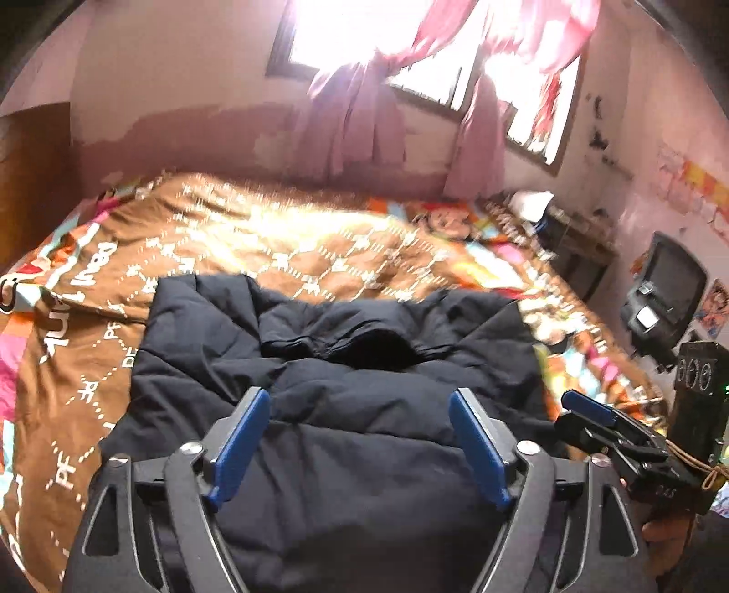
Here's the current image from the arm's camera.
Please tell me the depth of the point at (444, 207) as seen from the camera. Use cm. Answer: 117.6 cm
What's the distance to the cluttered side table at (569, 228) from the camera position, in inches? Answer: 48.3 in
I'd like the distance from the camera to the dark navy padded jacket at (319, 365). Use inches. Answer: 10.2 in
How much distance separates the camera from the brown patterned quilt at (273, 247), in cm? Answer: 50.5 cm
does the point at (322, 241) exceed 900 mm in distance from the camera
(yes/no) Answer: no
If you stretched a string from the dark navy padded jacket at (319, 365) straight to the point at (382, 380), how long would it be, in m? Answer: 0.060 m
